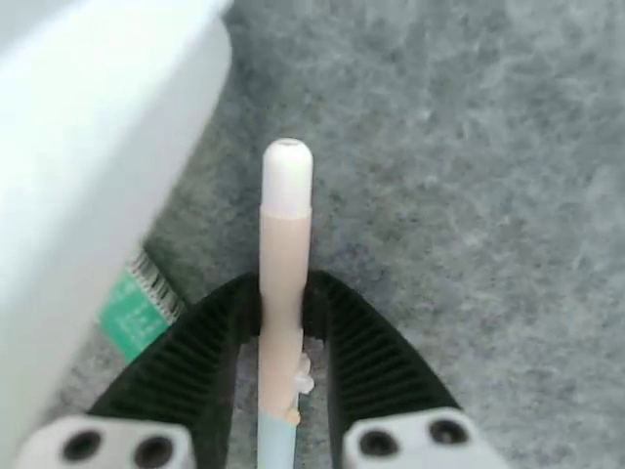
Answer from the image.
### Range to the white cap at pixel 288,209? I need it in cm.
10.1

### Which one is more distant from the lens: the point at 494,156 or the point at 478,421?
point at 478,421

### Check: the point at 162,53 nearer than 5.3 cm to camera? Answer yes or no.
no

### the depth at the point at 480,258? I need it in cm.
11.4

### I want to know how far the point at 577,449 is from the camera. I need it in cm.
14.3

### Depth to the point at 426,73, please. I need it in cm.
9.5

